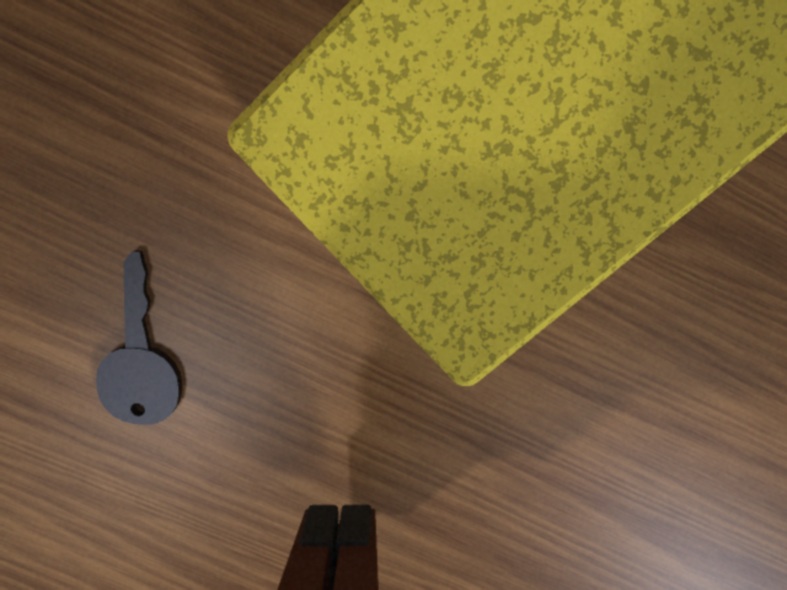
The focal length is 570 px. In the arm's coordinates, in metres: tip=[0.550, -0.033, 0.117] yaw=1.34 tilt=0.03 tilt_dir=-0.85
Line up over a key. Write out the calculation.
Key: at (138, 360)
Going straight down, the gripper lands at: (349, 500)
Gap right in the picture ~ -0.054 m
Gap up in the picture ~ 0.045 m
Picture right, in the arm's axes = (cos(yaw), sin(yaw)) = (cos(1.34), sin(1.34)) = (0.229, 0.973)
Picture up, in the arm's axes = (-sin(yaw), cos(yaw)) = (-0.973, 0.229)
Move = gap right * picture right + gap up * picture up = -0.054 * (0.229, 0.973) + 0.045 * (-0.973, 0.229) = (-0.056, -0.042) m
Target = tip + move = (0.550, -0.033) + (-0.056, -0.042) = (0.494, -0.075) m
Distance to move = sqrt((-0.056)**2 + (-0.042)**2) = 0.070 m
Lined up already (within 0.02 m)? 0.070 >= 0.02, so no
